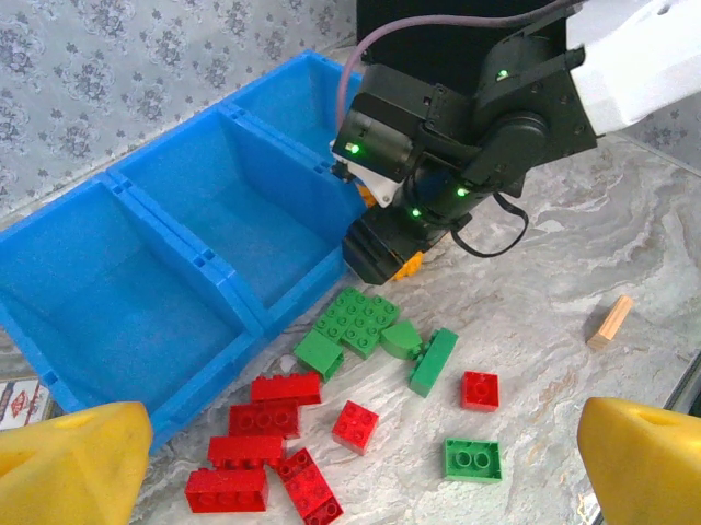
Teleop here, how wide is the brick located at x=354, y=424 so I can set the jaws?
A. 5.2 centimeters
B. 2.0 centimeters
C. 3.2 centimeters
C.
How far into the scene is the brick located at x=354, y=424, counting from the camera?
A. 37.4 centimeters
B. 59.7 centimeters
A.
